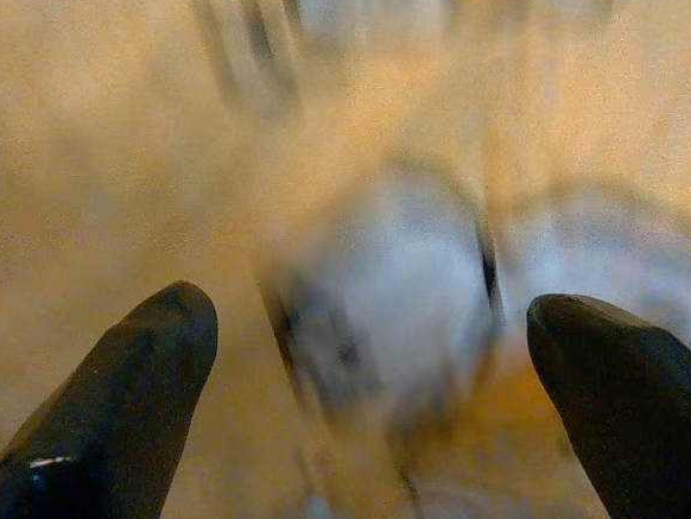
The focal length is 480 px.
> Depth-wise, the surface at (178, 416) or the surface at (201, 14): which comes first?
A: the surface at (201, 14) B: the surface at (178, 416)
B
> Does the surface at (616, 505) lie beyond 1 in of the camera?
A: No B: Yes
B
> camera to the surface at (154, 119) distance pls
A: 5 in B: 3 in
A
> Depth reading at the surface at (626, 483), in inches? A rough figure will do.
3 in
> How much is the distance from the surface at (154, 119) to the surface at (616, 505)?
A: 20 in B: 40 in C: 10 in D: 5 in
D
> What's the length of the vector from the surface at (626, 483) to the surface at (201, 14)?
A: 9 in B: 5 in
B
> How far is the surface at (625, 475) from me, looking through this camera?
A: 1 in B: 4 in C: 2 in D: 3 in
D
